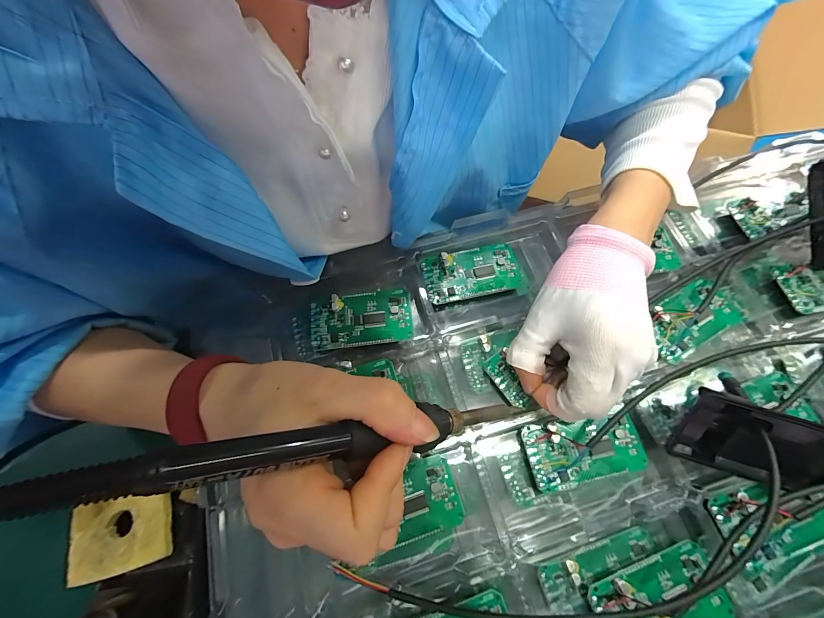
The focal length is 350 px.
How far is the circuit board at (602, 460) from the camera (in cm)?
22.3
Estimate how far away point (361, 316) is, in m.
0.251
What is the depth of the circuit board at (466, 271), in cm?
27.0
